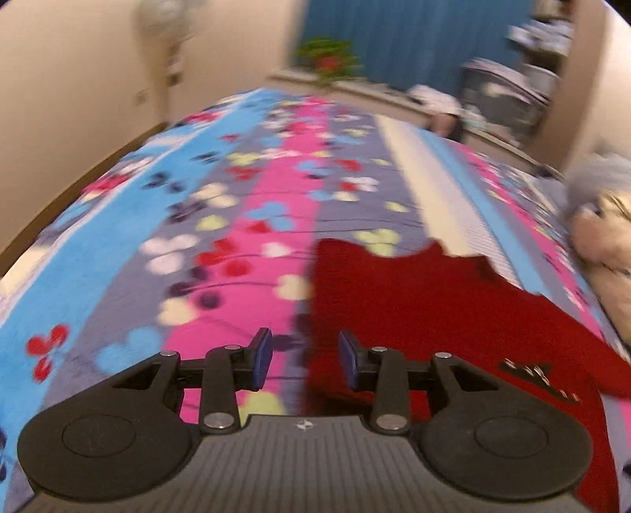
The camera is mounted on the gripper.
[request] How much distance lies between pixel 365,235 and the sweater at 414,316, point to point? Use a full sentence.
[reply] distance from pixel 365,235 to the sweater at 414,316 is roughly 174 mm
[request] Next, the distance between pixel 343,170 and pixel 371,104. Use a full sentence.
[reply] A string stretched from pixel 343,170 to pixel 371,104 would measure 1319 mm.
